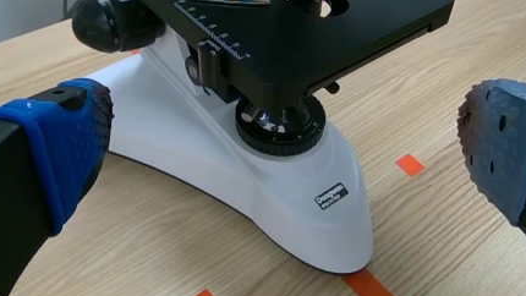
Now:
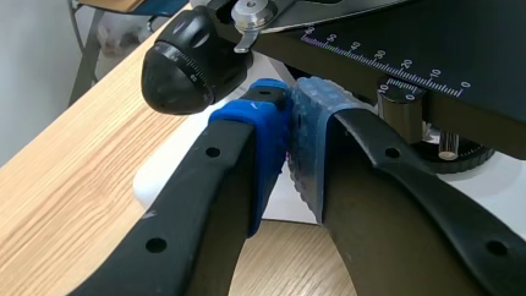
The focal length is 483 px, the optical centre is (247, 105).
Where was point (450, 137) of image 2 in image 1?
[249, 103]
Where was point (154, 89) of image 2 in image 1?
[80, 21]
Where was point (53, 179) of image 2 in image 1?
out of view
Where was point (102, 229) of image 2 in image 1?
hidden
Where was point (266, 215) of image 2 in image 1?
[137, 157]
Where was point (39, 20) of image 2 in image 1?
out of view
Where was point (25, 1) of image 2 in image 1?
out of view
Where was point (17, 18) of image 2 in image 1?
out of view
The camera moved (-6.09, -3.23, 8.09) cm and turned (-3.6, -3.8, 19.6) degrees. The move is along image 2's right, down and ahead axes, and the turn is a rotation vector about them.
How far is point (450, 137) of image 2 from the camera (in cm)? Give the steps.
Match in image 1: (249, 103)
Lens distortion: small
Without the rotation = (249, 103) rotated by (3.6, 3.8, -19.6) degrees = (275, 67)
Parallax in x = 275 - 450 = -175 px
Pixels from centre = 275 - 247 = 28 px
Depth = (focal length * move right - pixels from centre * move ahead) / parallax = (483 * (-6.09) - 28 * 8.09) / (-175) = (-2941.47 - 226.52) / (-175) = -3167.99 / (-175) = 18.1 cm
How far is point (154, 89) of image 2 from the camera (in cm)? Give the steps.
Match in image 1: (80, 21)
Lens distortion: small
Without the rotation = (80, 21) rotated by (3.6, 3.8, -19.6) degrees = (90, 47)
Parallax in x = 90 - 154 = -64 px
Pixels from centre = 90 - 247 = -157 px
Depth = (focal length * move right - pixels from centre * move ahead) / parallax = (483 * (-6.09) - (-157) * 8.09) / (-64) = (-2941.47 - (-1270.13)) / (-64) = -1671.34 / (-64) = 26.1 cm
